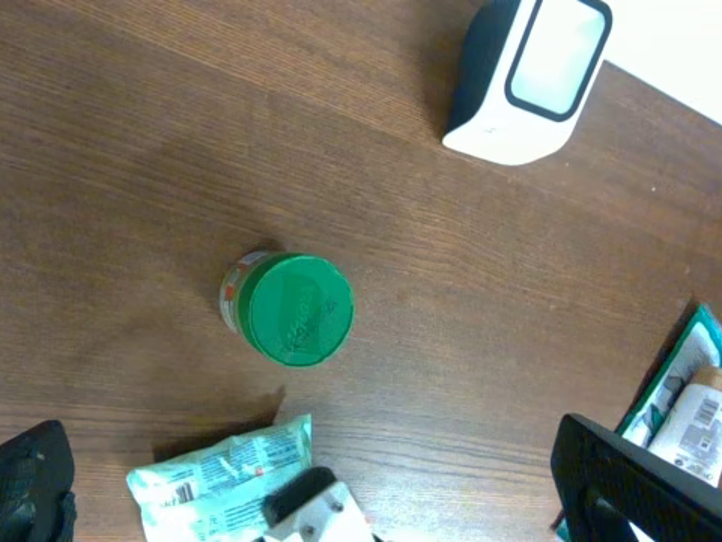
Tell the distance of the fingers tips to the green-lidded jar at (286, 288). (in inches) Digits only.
7.2
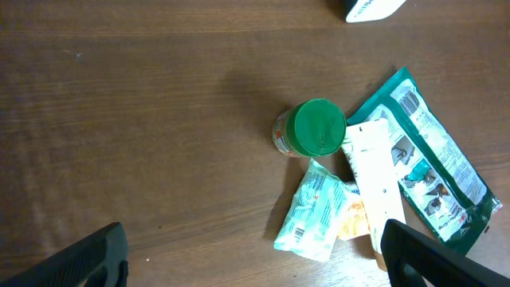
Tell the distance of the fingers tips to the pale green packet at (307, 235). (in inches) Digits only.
10.6
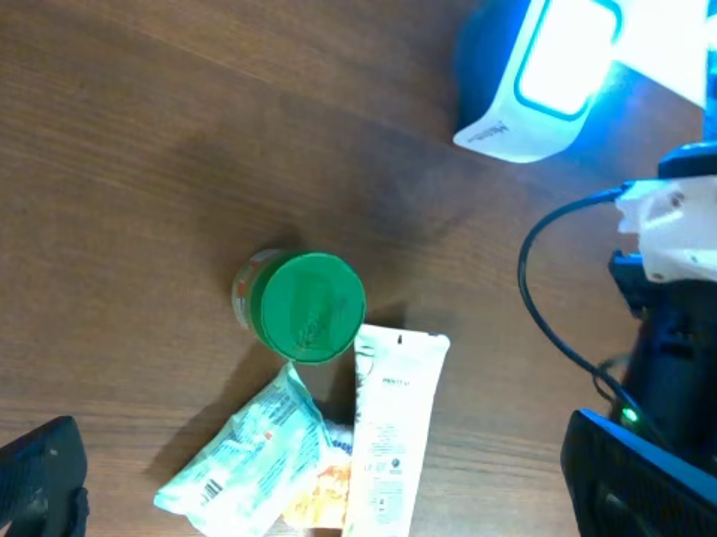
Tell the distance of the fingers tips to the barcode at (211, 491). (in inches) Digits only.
10.7
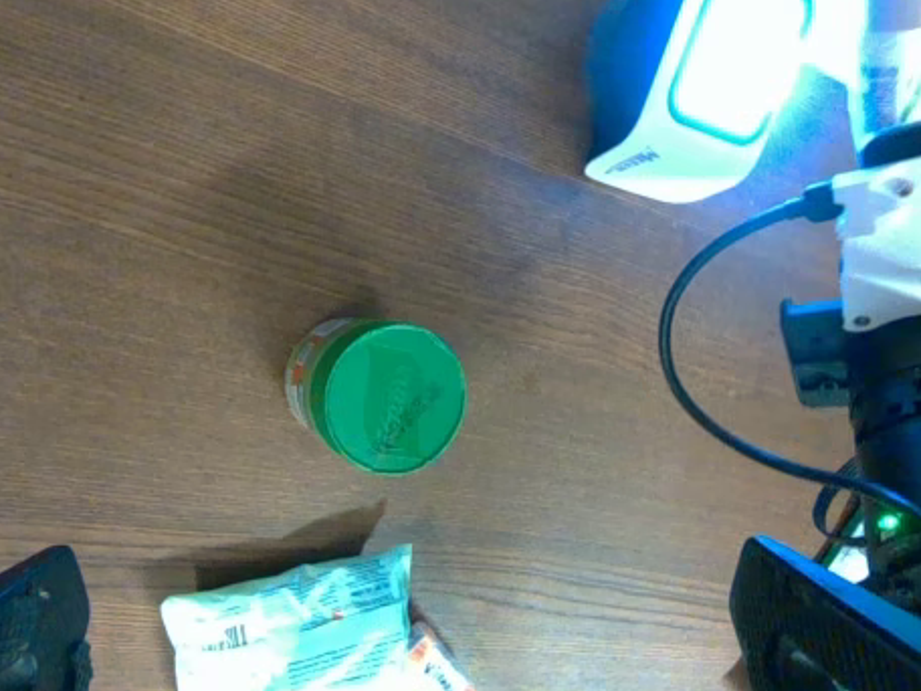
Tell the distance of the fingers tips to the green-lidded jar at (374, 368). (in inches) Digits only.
7.2
